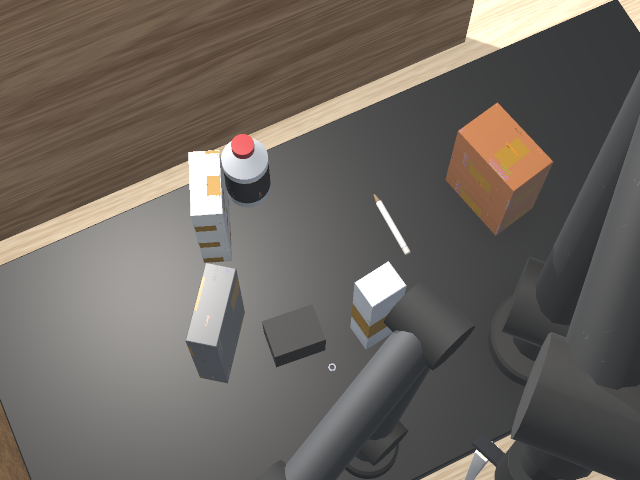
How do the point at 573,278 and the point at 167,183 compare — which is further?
the point at 167,183

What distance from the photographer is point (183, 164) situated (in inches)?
89.96

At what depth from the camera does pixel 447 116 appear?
1615 mm

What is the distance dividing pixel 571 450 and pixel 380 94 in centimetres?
149.8

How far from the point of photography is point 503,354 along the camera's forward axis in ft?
4.759

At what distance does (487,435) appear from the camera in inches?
56.99

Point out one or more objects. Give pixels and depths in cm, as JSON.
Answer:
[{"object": "bottle", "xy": [246, 171], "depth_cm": 146.8}, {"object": "box", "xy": [210, 206], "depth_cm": 137.8}]

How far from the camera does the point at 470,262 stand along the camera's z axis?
1534mm

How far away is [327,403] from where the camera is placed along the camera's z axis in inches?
57.57

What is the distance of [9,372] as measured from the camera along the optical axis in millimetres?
1476

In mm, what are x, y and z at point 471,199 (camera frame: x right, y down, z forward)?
(209, -56, 1540)

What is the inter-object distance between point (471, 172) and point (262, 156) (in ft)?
0.910

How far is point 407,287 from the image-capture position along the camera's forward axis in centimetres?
152.0

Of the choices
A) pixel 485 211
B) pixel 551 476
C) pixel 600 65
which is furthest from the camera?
pixel 600 65

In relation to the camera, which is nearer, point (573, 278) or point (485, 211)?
point (573, 278)

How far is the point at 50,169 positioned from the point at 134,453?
789mm

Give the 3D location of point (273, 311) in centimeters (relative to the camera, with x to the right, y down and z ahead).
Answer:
(-6.3, 9.6, 150.8)

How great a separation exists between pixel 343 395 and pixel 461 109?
0.683m
